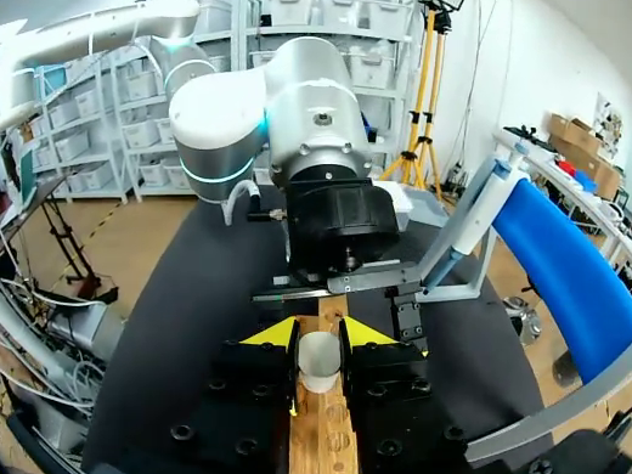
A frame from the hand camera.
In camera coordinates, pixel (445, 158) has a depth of 229 centimetres.
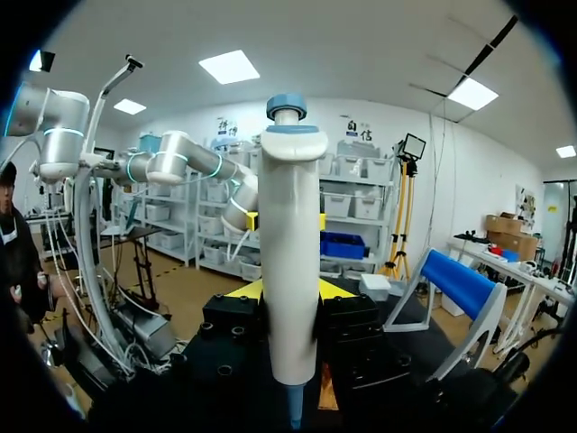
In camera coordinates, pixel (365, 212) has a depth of 183 centimetres.
